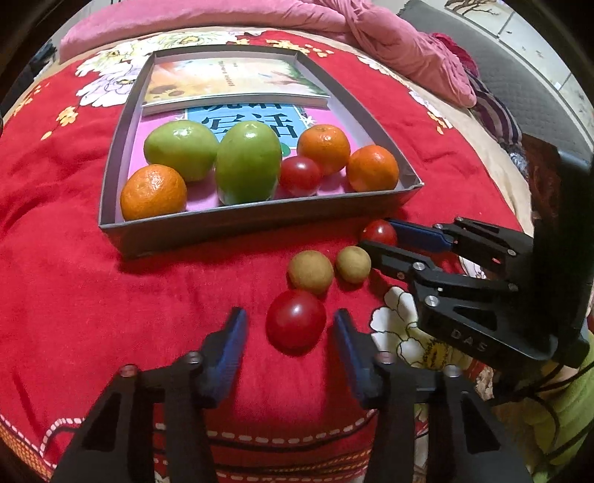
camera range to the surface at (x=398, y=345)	13.4 cm.
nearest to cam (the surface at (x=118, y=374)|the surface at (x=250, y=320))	The surface at (x=118, y=374).
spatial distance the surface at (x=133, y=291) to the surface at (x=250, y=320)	6.7 cm.
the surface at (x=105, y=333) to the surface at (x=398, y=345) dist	18.0 cm.
